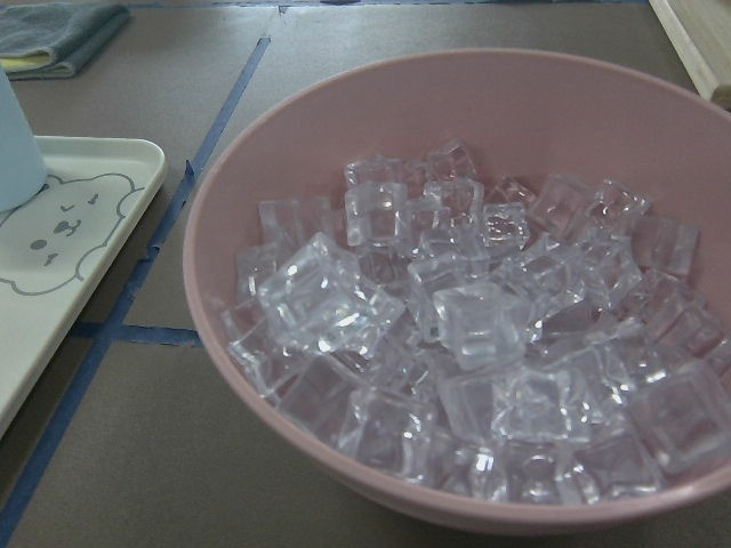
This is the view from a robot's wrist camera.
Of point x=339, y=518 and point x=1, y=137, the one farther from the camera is point x=1, y=137.
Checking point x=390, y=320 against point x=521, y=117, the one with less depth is point x=390, y=320.
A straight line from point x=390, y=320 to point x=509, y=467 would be 64 mm long.
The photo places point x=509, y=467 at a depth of 153 mm.
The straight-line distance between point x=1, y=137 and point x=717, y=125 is 366 mm.
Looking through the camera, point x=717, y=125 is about 195 mm away.
